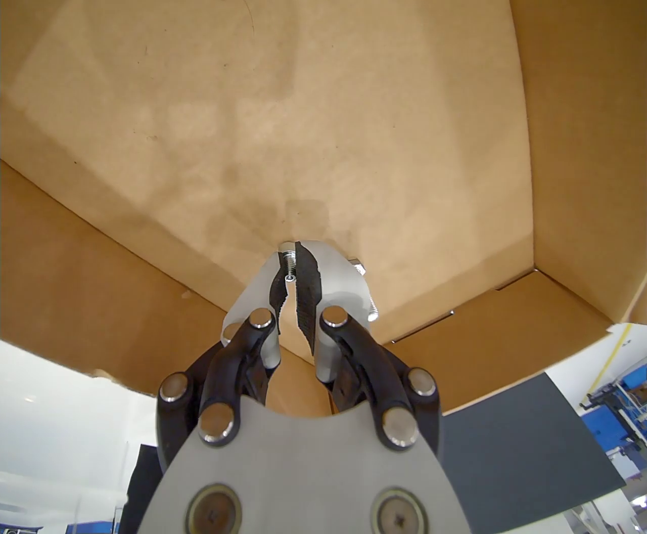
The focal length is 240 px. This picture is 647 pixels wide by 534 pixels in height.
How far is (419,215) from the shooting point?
0.14 meters

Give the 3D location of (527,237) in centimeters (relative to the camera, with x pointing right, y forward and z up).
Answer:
(15.7, 16.8, 1.4)

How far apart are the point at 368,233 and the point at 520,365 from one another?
14.3 cm

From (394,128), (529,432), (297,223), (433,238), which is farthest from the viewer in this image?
(529,432)

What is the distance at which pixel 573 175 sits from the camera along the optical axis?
11.2cm

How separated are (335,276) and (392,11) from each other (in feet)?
0.34

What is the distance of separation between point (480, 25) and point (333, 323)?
0.13 m

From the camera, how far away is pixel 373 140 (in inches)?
4.37

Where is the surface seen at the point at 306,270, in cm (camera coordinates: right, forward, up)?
(-0.3, 11.9, -0.7)

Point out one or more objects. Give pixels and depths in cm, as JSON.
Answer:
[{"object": "small threaded bolt", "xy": [290, 260], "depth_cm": 13.6}]

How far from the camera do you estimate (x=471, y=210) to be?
0.472ft

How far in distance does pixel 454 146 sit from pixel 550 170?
0.06 m

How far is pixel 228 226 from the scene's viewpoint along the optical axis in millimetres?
127

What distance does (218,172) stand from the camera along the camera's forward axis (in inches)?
4.36

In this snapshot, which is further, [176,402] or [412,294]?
[412,294]

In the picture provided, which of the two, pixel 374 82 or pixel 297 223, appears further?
pixel 297 223

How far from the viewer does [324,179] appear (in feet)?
0.39

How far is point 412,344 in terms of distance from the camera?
207 millimetres
